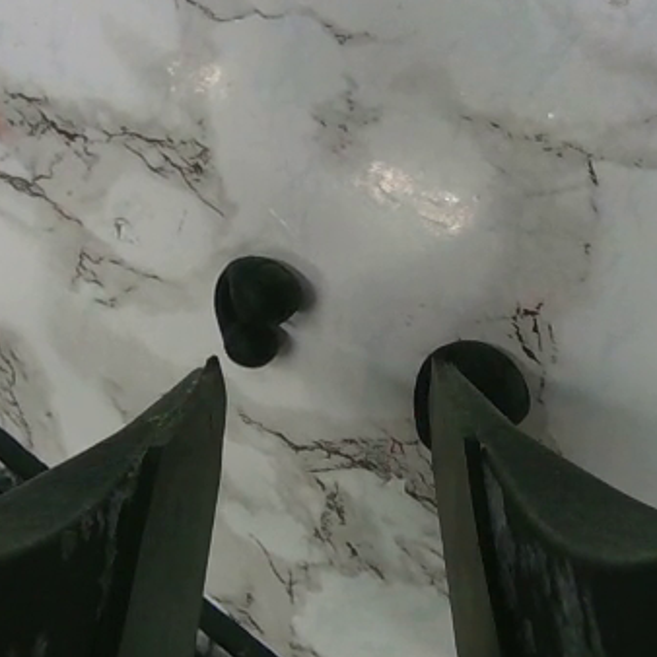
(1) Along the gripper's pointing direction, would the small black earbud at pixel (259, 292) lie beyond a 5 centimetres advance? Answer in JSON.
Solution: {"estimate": false}
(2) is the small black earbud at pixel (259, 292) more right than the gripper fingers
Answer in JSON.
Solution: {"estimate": false}
